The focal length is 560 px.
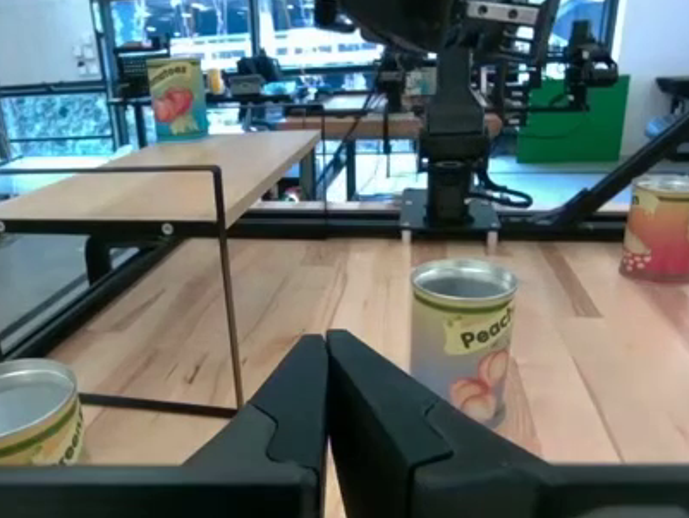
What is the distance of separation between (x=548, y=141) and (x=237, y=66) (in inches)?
102.07

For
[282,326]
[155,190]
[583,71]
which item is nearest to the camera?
[155,190]

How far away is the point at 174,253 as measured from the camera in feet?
2.36

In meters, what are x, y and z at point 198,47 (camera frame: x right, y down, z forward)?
(-1.131, -1.631, 4.170)

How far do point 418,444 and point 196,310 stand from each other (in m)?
0.52

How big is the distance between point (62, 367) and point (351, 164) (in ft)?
8.52

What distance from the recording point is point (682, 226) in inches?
23.23

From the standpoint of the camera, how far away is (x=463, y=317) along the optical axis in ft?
1.17

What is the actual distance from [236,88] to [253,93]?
0.16 meters

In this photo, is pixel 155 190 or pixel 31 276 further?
pixel 31 276

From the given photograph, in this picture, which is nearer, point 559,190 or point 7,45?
point 559,190

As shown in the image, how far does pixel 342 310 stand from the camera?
1.841 feet

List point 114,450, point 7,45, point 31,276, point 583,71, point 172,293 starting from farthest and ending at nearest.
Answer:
point 7,45 → point 31,276 → point 583,71 → point 172,293 → point 114,450

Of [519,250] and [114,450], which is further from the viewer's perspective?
[519,250]

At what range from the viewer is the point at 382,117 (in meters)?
1.98

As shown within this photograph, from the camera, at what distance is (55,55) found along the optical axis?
4.27 m

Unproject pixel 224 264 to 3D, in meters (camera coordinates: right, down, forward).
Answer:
(-0.079, 0.003, 0.354)

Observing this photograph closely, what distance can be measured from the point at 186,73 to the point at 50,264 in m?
2.70

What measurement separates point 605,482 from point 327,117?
2.06 meters

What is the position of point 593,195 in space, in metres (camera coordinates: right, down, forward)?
(0.302, -0.078, 0.729)

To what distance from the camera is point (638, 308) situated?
22.34 inches

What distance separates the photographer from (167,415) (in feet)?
1.30

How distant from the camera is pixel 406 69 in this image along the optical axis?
209.8 centimetres
